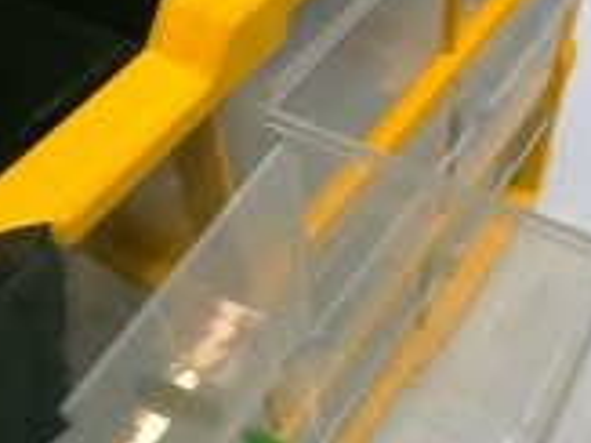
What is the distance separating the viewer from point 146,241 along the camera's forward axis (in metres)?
0.238

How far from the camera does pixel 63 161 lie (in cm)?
14.1

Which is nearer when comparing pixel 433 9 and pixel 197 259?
pixel 197 259

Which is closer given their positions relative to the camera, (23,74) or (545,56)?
(23,74)

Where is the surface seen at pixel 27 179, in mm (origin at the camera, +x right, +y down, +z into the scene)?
(-47, -7, 138)

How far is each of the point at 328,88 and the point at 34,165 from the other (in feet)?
0.341

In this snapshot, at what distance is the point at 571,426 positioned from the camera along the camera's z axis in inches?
4.74

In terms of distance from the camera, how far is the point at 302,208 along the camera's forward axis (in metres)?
0.175

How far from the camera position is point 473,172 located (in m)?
0.365

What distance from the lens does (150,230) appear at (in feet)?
0.770

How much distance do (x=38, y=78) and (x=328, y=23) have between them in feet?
0.223

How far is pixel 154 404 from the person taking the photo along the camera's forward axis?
14.9cm

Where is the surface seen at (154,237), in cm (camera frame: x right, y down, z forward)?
(-4.2, 0.5, 23.6)

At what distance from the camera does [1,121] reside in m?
0.154

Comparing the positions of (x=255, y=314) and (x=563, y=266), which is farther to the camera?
(x=255, y=314)

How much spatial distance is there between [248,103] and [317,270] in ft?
0.148

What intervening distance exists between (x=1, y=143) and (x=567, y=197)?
1.421 ft

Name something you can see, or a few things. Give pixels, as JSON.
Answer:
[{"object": "clear divider", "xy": [204, 335]}, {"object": "pulled-out drawer", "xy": [386, 423]}]
